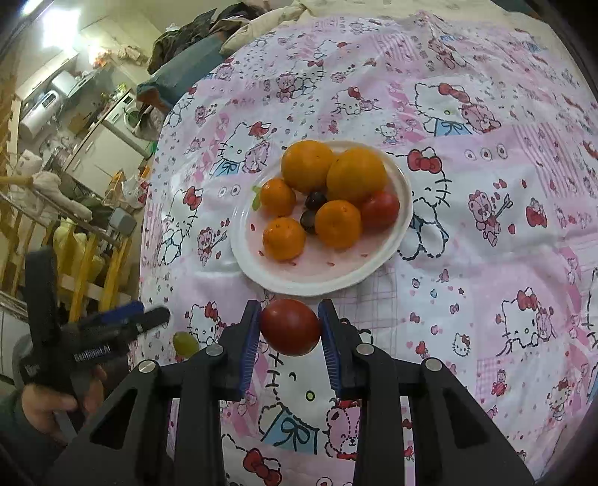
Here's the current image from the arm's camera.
Operator: Please tell me the depth of the point at (x=283, y=347) as seen from the camera.
Robot: I'd say 0.112 m.
Operator: From this vantage point, how far off is the white plate @ (x=347, y=274)?
Robot: Around 0.185 m.
Operator: As seen in the photo, which lies farther from the camera: the pink cartoon-print cloth @ (x=486, y=232) or the grape @ (x=185, y=343)?
Robot: The grape, by depth.
Operator: the camera and the red tomato @ (x=290, y=326) less than 0.07 m apart? Yes or no?
Robot: No.
Operator: Which is nearer to the camera, would you say: the point at (x=412, y=202) or the point at (x=153, y=244)?
Robot: The point at (x=412, y=202), by the look of it.
Operator: Need the farther of the point at (x=358, y=320) and the point at (x=138, y=252) from the camera.
Robot: It would be the point at (x=138, y=252).
Operator: Estimate depth: the point at (x=248, y=290).
Robot: 0.245 m, roughly.
Operator: What's the distance to the point at (x=189, y=305) from the camera position?
Robot: The depth is 0.263 m.
